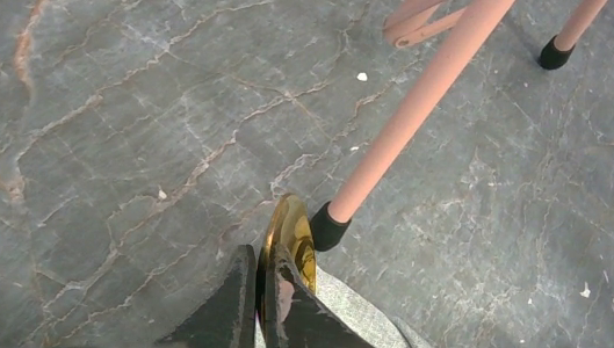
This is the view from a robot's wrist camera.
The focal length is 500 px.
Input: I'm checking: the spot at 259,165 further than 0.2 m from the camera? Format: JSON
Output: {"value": true}
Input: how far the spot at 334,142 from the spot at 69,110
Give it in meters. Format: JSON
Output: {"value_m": 0.157}
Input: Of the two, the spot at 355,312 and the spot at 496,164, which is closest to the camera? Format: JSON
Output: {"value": "spot at 355,312"}
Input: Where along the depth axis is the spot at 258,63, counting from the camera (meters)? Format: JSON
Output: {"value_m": 0.322}
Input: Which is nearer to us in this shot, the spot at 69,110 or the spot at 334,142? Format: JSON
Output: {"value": "spot at 69,110"}
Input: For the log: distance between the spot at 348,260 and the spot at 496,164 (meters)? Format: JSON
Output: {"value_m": 0.135}
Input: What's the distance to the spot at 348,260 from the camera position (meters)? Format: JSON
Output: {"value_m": 0.290}
